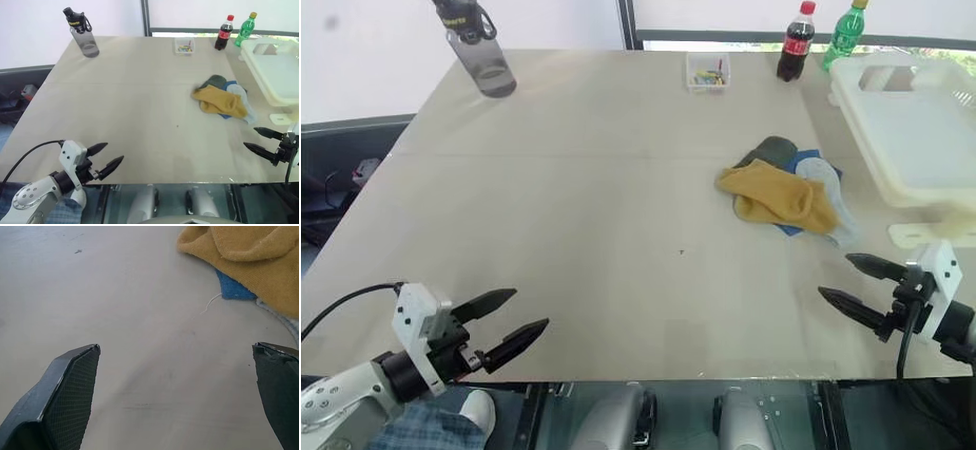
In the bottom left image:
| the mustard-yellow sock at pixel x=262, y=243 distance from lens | 16.7 centimeters |
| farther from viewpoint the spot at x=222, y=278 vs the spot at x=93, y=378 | The spot at x=222, y=278 |
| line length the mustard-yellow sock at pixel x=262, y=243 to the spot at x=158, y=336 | 10.7 centimeters |
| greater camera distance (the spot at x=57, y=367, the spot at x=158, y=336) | The spot at x=158, y=336 |
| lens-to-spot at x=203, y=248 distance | 19.7 centimeters |
